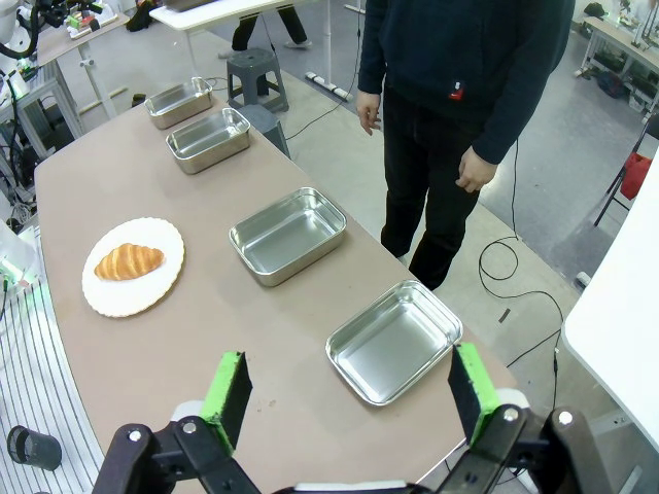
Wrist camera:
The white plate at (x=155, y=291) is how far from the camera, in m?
0.608
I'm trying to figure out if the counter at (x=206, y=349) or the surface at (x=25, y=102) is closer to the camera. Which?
counter at (x=206, y=349)
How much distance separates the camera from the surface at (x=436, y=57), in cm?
68.8
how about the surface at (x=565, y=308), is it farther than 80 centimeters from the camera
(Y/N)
Y.
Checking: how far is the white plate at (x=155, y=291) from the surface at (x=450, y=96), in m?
0.714
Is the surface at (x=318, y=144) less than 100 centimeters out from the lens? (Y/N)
N.
